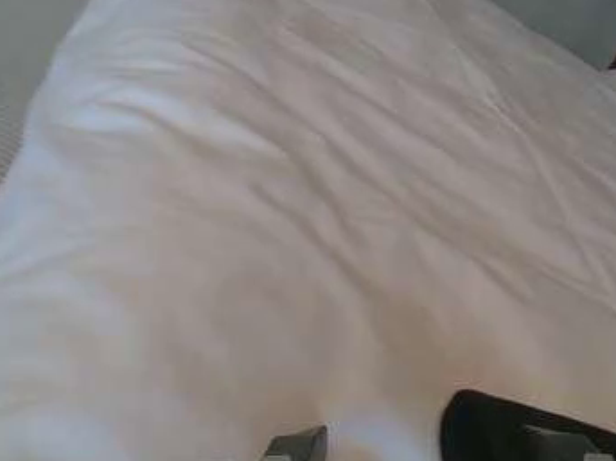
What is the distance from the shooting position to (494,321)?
1.033ft

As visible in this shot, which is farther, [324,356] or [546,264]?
[546,264]

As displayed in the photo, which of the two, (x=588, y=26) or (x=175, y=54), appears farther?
(x=588, y=26)

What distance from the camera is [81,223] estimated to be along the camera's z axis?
0.27m

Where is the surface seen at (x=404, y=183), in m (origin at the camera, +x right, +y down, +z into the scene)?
(0.058, -0.027, 0.420)

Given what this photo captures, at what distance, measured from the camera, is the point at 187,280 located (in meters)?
0.25

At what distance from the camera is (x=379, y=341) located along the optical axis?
0.876ft

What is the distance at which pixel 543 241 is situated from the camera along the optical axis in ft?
1.41

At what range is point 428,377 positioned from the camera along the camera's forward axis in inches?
10.31

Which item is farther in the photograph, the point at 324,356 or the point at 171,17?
the point at 171,17

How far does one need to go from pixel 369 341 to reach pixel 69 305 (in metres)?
0.10

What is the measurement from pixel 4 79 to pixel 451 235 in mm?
488

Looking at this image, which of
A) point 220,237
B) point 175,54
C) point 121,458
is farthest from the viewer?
point 175,54

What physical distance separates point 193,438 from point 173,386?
0.062 ft

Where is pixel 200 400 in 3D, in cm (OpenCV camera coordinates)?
(-3.1, 5.0, 21.0)

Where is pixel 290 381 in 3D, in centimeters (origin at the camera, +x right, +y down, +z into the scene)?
(-0.6, 4.9, 23.1)

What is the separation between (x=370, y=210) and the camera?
0.36 meters

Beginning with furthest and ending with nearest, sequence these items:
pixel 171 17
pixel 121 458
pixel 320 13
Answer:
1. pixel 320 13
2. pixel 171 17
3. pixel 121 458

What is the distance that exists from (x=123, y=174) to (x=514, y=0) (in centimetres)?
351.3

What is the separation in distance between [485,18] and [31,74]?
28.08 inches

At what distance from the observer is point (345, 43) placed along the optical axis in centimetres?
62.9

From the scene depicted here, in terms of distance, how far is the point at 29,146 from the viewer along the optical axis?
1.235 ft

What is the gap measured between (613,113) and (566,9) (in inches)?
110.68
